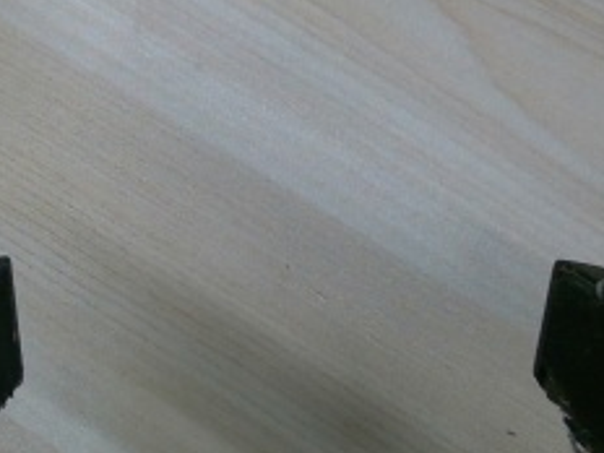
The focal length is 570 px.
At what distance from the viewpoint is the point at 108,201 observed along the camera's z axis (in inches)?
5.39

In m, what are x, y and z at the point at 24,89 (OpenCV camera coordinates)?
(-0.072, -0.036, 0.141)

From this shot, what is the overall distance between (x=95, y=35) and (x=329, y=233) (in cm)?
8.1

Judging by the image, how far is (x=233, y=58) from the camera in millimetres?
150

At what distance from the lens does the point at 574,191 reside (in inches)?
6.02

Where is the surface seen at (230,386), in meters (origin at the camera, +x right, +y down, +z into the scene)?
(-0.017, 0.038, 0.131)

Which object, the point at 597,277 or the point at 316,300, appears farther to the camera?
the point at 316,300

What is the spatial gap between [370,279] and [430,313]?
0.016m

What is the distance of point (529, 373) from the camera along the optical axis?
14.1 cm

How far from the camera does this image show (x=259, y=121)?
0.481 ft

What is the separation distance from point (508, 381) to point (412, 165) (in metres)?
0.057

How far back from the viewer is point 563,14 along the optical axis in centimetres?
16.4

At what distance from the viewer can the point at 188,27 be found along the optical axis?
0.493ft

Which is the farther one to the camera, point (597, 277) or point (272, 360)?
point (272, 360)

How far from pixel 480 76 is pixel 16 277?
12.9 cm

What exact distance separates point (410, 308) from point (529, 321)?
0.029m

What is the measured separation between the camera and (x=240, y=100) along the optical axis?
5.80 inches

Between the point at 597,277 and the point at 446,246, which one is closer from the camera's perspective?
the point at 597,277

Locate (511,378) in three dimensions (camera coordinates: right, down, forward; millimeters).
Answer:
(49, 36, 140)

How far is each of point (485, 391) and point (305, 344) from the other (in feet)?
0.143

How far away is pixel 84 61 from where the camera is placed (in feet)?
0.474
